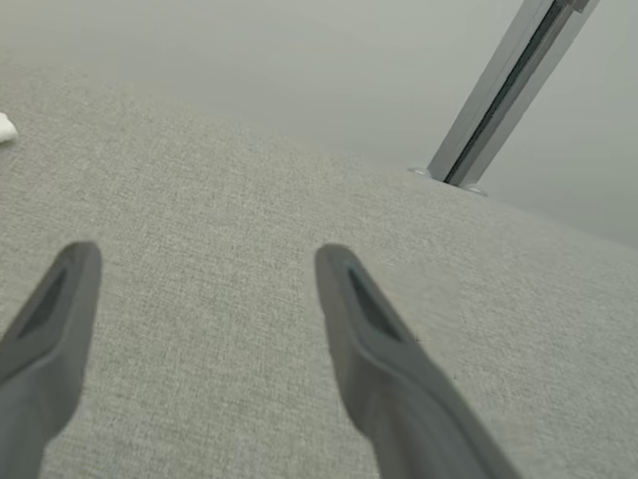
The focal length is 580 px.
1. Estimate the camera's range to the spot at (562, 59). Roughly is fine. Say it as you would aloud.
Six hundred ninety-one millimetres
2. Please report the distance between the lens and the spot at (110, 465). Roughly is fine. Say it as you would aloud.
One hundred seventy-five millimetres
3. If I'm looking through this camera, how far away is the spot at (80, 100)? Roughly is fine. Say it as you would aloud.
Three hundred forty-seven millimetres
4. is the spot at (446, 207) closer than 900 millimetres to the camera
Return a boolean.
True
